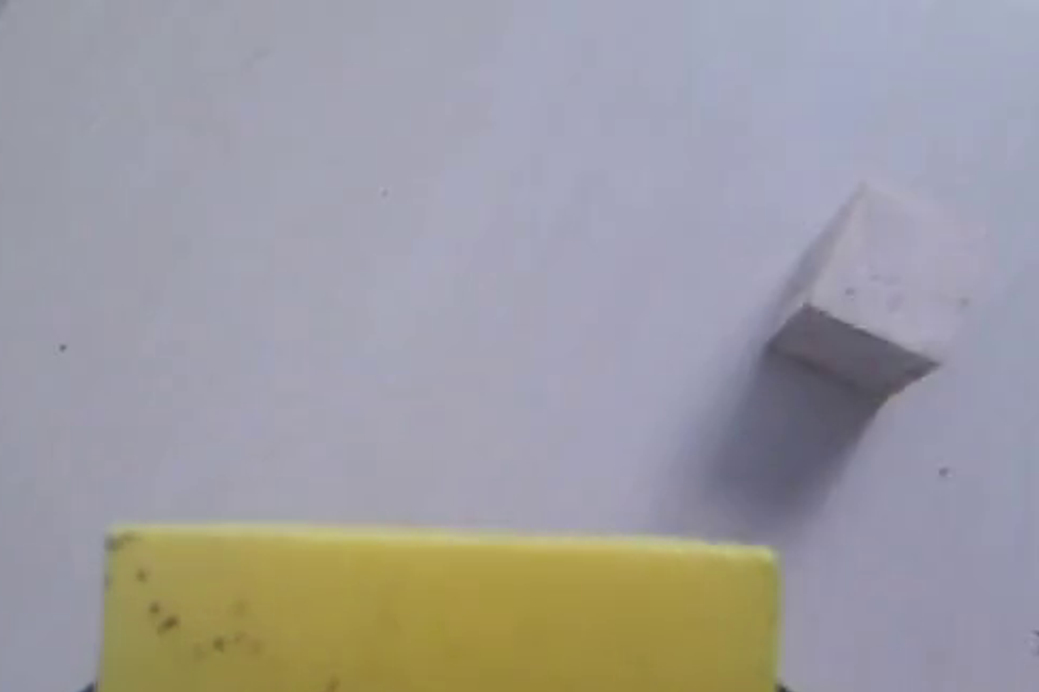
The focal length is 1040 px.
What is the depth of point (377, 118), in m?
0.337
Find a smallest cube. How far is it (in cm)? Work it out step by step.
Pixel: (882, 299)
Edge pixels: (843, 380), (926, 202)
Size in pixels = sqrt((926 - 843)**2 + (380 - 202)**2) = 196 px
Physical size ~ 5.3 cm
Distance = focal length * physical size / size in pixels = 1040 * 5.3 / 196 = 28.1 cm
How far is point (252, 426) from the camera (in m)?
0.323
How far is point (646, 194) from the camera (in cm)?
32.8
